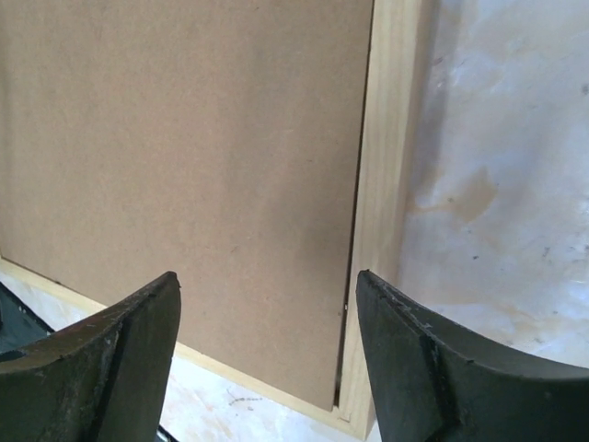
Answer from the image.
**Question:** Depth comparison between pixel (133, 217) and pixel (494, 135): which is farther?
**Answer:** pixel (133, 217)

**Question:** How far from the camera would you say pixel (230, 50) is? Round it. Spell it out.
**Answer:** seven inches

**Question:** Tell me whether pixel (323, 206) is closer to the camera than pixel (483, 347).
**Answer:** no

